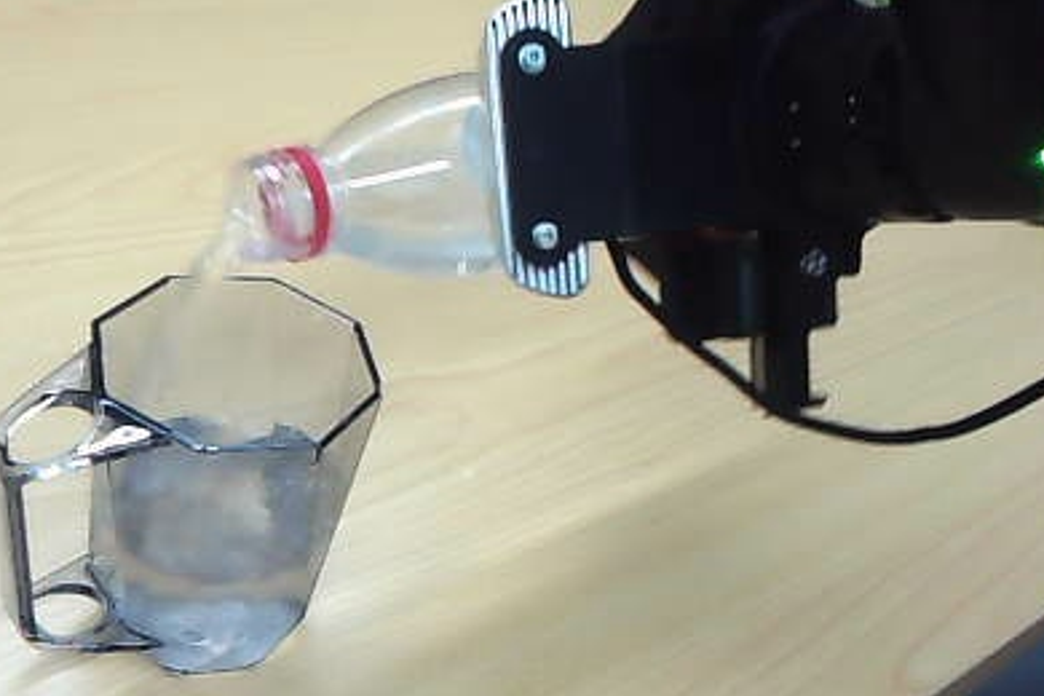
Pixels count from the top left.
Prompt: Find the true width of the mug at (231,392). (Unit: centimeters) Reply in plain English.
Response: The mug at (231,392) measures 9.5 cm across.

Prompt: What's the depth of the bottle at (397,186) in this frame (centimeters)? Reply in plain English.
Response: The estimated depth of the bottle at (397,186) from the camera is 34.0 cm.

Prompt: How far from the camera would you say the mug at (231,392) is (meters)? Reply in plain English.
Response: The mug at (231,392) is at a depth of 0.374 m.

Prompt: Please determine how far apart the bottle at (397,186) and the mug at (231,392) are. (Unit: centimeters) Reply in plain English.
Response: The distance from the bottle at (397,186) to the mug at (231,392) is 8.6 cm.

